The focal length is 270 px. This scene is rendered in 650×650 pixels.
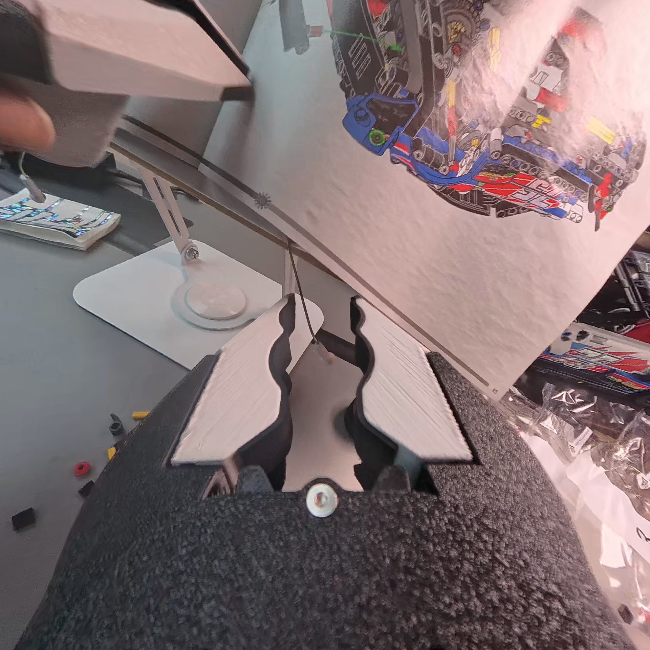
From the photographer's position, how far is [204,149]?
0.131 meters

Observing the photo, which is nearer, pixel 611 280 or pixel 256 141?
pixel 256 141

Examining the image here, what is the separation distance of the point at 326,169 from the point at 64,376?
250mm

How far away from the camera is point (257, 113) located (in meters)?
0.117

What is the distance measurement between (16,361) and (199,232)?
0.259 meters

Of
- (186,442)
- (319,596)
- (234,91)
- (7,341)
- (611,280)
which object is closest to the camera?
(319,596)

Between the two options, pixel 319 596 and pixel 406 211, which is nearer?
pixel 319 596

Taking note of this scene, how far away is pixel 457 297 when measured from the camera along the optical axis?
135 mm

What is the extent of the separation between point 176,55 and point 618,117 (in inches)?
7.02

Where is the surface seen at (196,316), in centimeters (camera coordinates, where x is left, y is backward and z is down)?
(13.5, -28.5, -0.9)

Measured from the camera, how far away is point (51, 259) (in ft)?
0.931

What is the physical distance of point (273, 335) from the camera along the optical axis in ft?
0.339

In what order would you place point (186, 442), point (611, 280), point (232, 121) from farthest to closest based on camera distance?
point (611, 280), point (232, 121), point (186, 442)

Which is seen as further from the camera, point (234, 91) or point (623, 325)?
point (623, 325)

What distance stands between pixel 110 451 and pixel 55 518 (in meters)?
0.039

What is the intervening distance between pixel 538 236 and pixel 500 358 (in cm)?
6.4

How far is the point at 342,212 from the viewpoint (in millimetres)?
117

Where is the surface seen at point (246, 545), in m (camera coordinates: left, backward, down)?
(0.013, -0.046, 0.037)

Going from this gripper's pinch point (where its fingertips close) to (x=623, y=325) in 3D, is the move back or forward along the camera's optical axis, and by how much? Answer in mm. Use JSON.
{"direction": "forward", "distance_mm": 119}

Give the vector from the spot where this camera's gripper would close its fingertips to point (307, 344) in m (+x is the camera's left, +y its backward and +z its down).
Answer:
(0.020, -0.161, 0.036)

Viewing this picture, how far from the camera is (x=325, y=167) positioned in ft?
0.371

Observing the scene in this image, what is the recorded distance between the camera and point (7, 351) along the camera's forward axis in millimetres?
212

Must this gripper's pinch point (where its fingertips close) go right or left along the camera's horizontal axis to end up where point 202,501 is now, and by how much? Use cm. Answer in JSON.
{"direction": "left", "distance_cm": 2.3}

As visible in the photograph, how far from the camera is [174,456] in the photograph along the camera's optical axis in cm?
6.3

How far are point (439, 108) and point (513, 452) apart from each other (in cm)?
12.5

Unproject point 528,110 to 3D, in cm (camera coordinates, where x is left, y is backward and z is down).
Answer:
(-8.5, -11.4, -9.0)

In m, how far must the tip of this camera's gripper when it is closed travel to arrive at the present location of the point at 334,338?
0.191
